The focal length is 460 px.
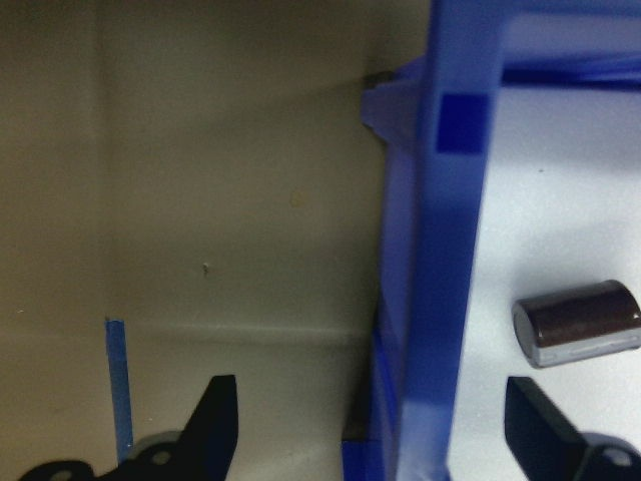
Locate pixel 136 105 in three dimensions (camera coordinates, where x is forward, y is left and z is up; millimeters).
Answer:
(213, 86, 62)

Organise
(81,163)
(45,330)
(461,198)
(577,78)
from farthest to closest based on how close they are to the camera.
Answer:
(45,330)
(81,163)
(577,78)
(461,198)

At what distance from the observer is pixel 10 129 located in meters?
0.21

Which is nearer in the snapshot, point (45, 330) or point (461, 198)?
point (461, 198)

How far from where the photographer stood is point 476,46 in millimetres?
82

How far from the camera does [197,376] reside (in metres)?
0.25

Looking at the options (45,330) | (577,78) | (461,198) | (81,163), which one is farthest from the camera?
(45,330)

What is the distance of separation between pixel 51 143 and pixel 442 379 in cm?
20.6

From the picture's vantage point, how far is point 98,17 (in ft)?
0.66

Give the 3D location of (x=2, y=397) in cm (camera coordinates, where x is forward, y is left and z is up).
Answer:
(25.5, 17.8, -8.6)

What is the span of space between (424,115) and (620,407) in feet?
0.74

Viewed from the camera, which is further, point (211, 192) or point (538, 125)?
point (211, 192)

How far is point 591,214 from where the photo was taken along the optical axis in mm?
207

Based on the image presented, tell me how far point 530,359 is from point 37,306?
0.796 ft

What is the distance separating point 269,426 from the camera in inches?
10.27

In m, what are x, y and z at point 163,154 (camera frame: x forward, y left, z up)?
(0.219, 0.076, 0.041)

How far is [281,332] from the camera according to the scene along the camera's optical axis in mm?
245

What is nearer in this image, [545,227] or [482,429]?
[545,227]

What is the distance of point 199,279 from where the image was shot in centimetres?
23.6

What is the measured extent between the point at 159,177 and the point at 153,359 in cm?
9.8

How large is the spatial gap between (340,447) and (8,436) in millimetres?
189

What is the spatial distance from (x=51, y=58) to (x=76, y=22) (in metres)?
0.02

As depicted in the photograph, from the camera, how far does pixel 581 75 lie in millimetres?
193
